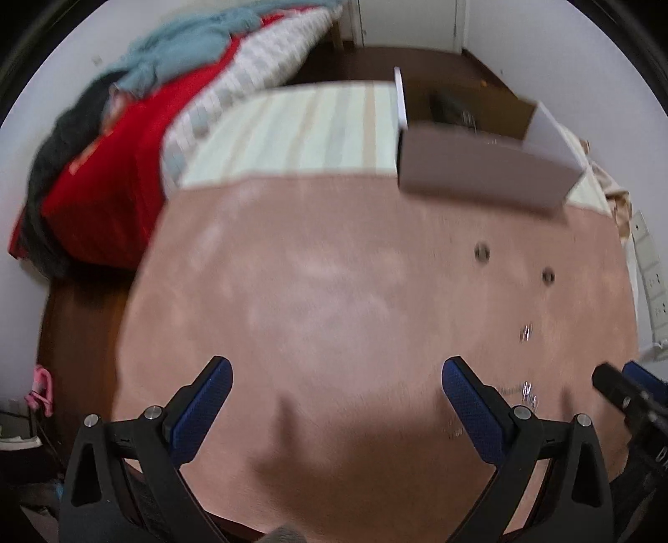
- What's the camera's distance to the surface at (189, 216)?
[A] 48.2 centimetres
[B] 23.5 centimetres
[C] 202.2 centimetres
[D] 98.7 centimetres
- [B] 23.5 centimetres
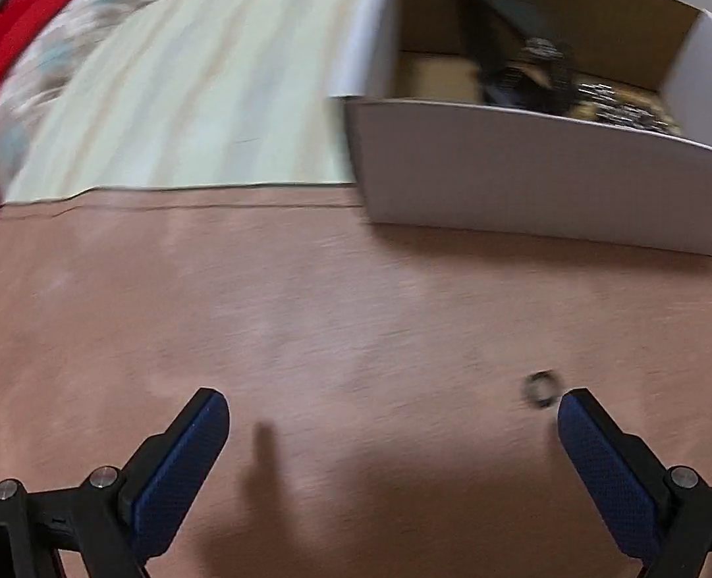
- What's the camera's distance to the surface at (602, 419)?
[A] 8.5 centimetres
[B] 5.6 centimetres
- [A] 8.5 centimetres
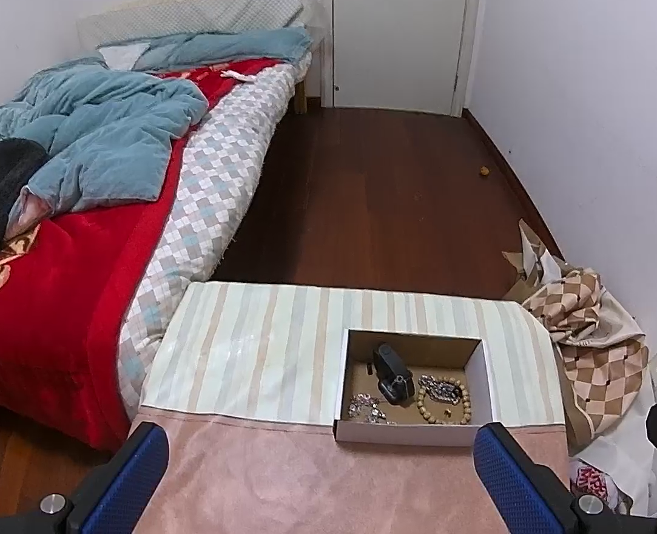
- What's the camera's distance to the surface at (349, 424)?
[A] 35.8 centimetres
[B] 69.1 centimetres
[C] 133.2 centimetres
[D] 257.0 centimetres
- [A] 35.8 centimetres
